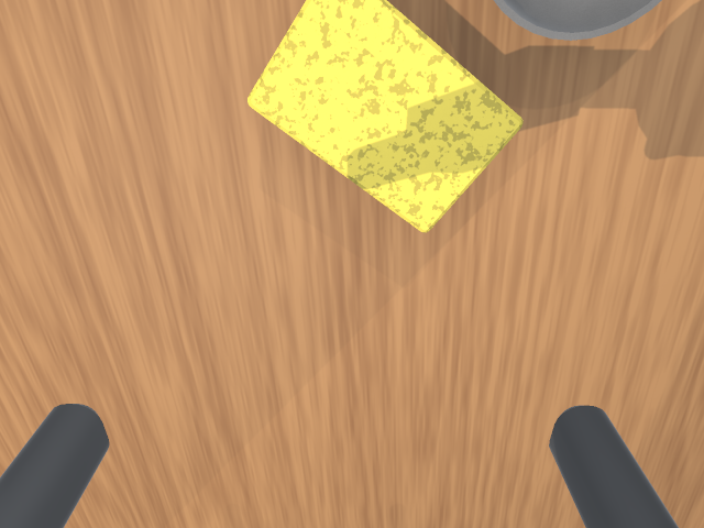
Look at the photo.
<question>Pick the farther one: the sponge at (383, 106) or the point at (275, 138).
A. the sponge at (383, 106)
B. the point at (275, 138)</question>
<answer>B. the point at (275, 138)</answer>
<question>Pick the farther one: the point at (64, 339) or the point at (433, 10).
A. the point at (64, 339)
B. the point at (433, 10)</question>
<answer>A. the point at (64, 339)</answer>
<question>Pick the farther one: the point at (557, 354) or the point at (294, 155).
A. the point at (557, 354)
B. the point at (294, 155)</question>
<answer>A. the point at (557, 354)</answer>
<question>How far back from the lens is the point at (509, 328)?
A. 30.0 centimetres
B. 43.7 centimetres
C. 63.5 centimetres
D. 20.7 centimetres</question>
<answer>A. 30.0 centimetres</answer>
